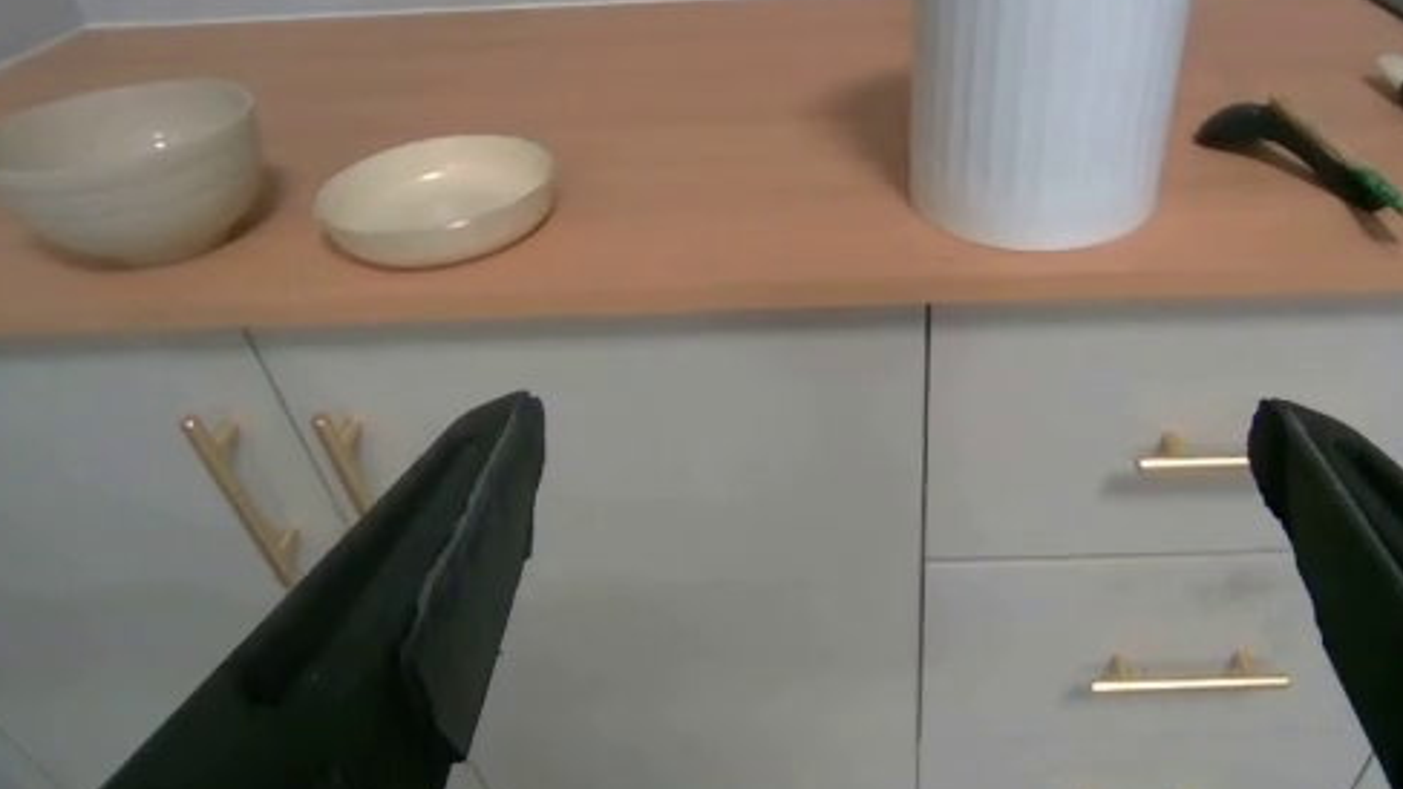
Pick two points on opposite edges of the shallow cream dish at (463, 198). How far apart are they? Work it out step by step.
Physical size: about 12.9 cm
Endpoints: (319, 219), (555, 185)
Size in the image = sqrt((555 - 319)^2 + (219 - 185)^2) = 238 px
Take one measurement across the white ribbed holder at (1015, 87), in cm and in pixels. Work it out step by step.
Physical size: about 12.9 cm
Endpoints: (914, 85), (1173, 92)
Size in the image = sqrt((1173 - 914)^2 + (92 - 85)^2) = 259 px
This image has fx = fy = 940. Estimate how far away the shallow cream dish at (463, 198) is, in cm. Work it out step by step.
Depth = focal length * physical size / size in the image = 940 * 12.9 / 238 = 50.9 cm
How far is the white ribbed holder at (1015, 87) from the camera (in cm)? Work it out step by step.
Depth = focal length * physical size / size in the image = 940 * 12.9 / 259 = 46.8 cm
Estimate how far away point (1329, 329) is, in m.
0.514
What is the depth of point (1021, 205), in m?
0.474
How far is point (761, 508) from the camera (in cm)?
60.0
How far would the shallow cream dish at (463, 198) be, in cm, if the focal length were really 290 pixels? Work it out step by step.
Depth = focal length * physical size / size in the image = 290 * 12.9 / 238 = 15.7 cm
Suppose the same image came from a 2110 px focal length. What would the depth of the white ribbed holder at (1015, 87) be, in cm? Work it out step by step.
Depth = focal length * physical size / size in the image = 2110 * 12.9 / 259 = 105.1 cm
